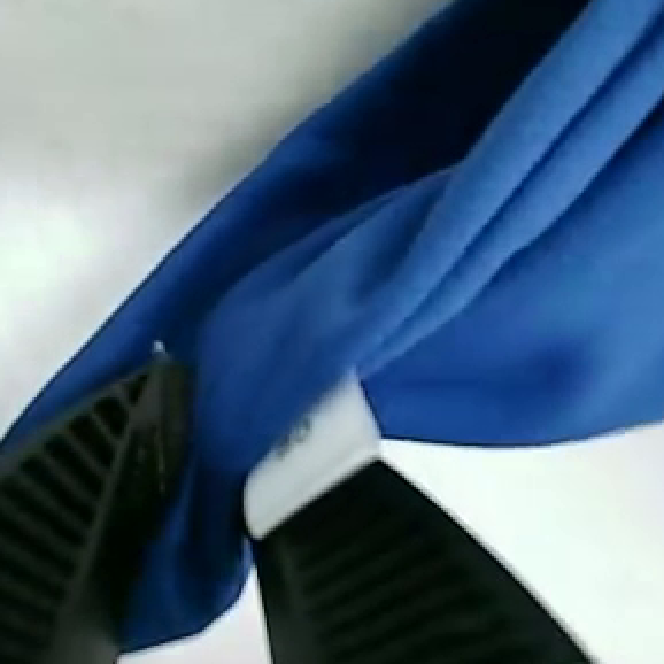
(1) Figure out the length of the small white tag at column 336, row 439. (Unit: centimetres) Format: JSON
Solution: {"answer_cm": 1.8}
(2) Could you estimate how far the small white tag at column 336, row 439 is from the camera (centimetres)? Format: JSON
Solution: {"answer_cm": 10.7}
